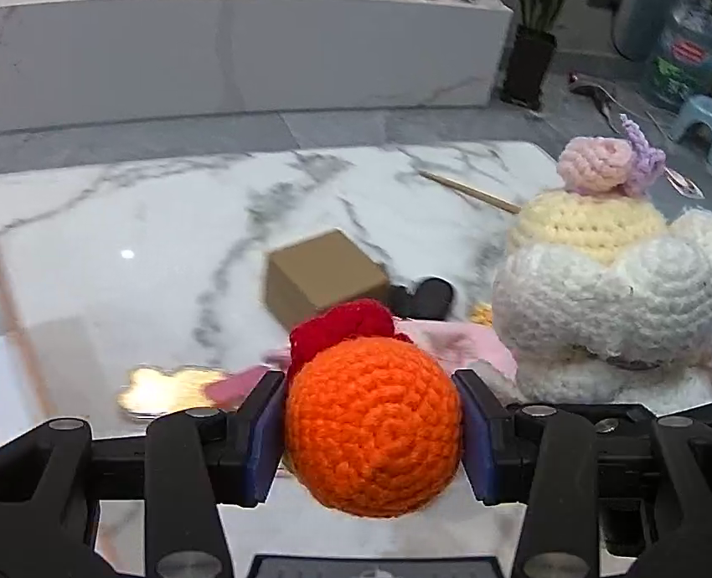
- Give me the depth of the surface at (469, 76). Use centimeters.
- Roughly 162.2 centimeters
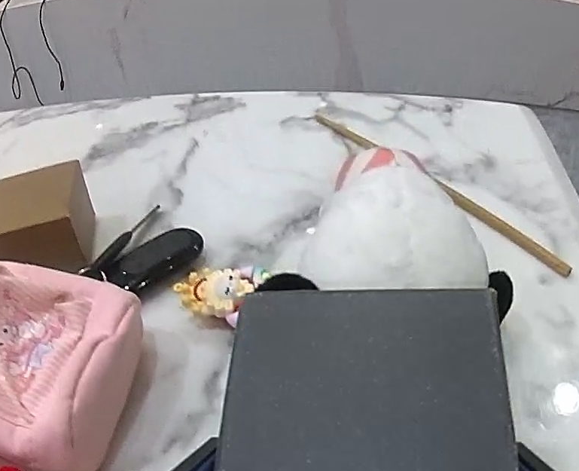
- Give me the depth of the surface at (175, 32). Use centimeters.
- Roughly 129.7 centimeters
